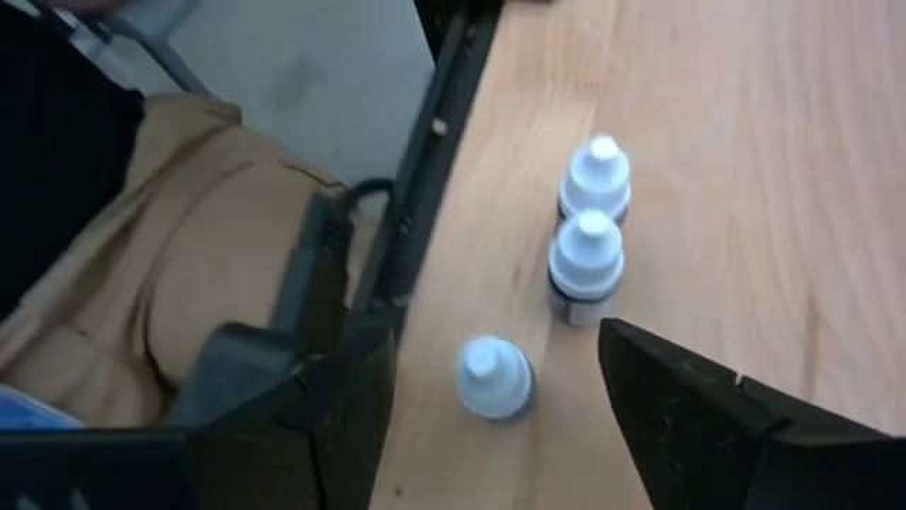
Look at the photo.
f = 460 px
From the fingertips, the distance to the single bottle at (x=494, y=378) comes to 1.9 centimetres.
